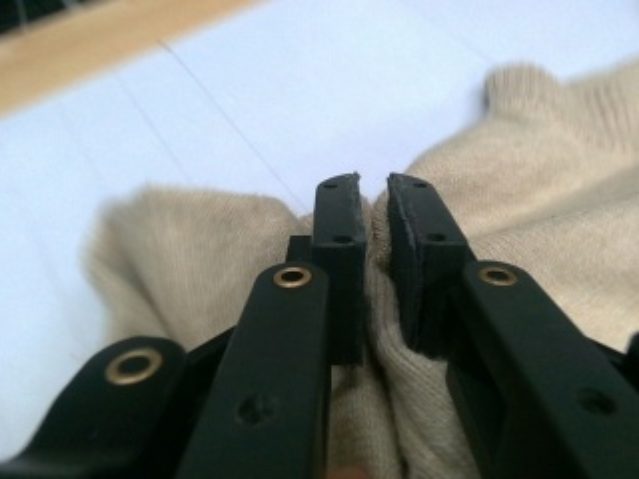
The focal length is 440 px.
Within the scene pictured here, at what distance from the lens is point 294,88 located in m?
0.217

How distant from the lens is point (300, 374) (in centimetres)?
5.8

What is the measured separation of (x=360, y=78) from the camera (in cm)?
21.7

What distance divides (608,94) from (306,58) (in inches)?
5.78

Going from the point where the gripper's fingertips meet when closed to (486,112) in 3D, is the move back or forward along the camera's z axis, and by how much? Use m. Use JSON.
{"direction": "forward", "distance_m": 0.089}

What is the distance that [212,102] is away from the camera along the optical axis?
21.7 cm

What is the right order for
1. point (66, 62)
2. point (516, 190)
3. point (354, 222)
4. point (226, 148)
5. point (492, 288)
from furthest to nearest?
point (66, 62), point (226, 148), point (516, 190), point (354, 222), point (492, 288)

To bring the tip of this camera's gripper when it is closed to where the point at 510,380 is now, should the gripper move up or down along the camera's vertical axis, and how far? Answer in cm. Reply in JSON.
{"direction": "down", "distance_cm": 2.4}

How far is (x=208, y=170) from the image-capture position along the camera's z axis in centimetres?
19.4

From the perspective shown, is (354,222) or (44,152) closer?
(354,222)

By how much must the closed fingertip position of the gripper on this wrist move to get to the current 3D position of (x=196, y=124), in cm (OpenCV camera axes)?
(-7.0, -5.0, 10.3)

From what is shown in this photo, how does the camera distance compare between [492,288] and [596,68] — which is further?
[596,68]

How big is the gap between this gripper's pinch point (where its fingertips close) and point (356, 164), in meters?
0.087

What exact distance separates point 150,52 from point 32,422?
0.682 ft

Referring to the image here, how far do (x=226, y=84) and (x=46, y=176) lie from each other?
0.093 m

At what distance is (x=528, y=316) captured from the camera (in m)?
0.067

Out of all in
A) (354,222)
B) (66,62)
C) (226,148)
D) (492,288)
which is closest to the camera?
(492,288)

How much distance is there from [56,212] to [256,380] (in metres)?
0.171

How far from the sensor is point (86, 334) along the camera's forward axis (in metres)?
0.160

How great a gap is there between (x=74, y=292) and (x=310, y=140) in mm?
114

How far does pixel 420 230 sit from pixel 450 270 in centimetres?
1.1

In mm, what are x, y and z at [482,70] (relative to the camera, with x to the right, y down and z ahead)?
(82, -85, 213)

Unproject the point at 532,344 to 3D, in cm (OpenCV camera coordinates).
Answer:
(3.1, 1.5, 6.1)

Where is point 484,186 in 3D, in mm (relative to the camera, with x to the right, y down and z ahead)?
(63, -20, 161)

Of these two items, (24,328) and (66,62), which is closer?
(24,328)

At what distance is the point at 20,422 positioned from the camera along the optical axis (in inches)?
5.78

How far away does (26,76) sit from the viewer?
26.6 cm
